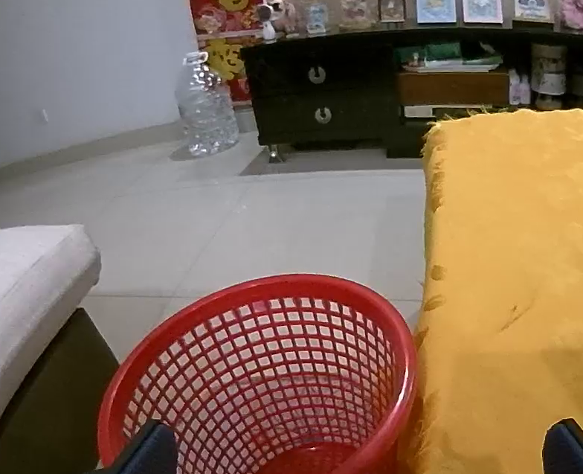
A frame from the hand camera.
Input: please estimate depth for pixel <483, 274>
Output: 0.32 meters
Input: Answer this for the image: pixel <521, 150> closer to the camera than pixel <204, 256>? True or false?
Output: true
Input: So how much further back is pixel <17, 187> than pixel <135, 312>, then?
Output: 1.33 meters
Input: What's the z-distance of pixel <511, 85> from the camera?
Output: 1.45 meters
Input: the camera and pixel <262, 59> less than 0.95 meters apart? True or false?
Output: false
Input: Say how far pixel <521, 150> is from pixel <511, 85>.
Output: 1.16 meters
